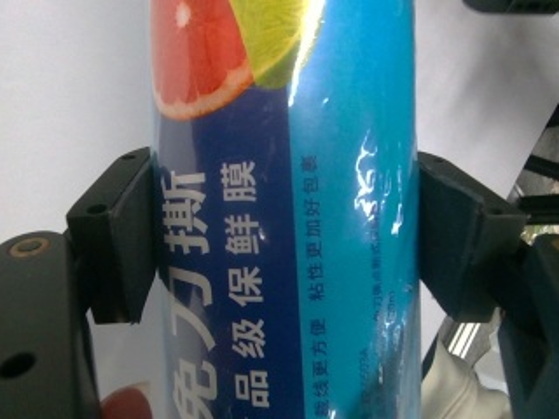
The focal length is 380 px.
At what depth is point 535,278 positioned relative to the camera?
0.07 m

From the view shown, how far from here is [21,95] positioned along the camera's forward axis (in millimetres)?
128

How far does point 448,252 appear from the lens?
8.8cm

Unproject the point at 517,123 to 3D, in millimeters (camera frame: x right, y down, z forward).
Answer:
(173, -63, 283)

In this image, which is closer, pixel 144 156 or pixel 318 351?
pixel 318 351

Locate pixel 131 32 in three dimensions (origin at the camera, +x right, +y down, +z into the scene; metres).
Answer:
(-0.059, -0.071, 0.148)

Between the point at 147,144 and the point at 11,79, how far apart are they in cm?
5.0

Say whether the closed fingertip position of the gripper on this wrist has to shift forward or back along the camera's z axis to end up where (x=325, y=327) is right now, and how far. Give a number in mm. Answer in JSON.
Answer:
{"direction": "back", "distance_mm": 40}

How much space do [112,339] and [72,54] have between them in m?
0.11

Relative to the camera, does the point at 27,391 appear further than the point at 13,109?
No

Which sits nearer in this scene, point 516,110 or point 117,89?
point 117,89

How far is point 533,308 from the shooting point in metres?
0.07

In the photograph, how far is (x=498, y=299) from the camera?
0.261 ft

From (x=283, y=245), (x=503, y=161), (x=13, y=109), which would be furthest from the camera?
(x=503, y=161)

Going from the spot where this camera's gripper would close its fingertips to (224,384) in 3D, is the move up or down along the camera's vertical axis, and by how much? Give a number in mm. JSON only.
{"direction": "down", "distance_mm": 37}

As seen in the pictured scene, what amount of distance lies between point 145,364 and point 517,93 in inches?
12.02

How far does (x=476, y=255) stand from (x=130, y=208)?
73 millimetres

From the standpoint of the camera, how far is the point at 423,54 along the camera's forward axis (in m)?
0.24

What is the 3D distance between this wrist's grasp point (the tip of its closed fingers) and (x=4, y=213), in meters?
0.09

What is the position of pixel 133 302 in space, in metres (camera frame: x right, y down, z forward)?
(-0.032, 0.020, 0.080)

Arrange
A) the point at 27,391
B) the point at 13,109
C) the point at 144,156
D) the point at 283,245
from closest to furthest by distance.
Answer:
the point at 27,391 → the point at 283,245 → the point at 144,156 → the point at 13,109

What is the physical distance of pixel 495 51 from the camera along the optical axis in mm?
277

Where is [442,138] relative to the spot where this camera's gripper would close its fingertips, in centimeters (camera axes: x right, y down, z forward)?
(10.2, -3.9, 13.1)

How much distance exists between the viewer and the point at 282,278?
0.214 ft

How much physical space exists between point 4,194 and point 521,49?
346mm

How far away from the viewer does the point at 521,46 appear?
29.6 centimetres
